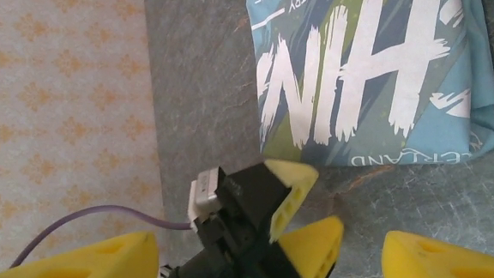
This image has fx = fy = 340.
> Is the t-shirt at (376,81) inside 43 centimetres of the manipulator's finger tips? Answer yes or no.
Yes
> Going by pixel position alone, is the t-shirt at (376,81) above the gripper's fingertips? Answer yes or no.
Yes
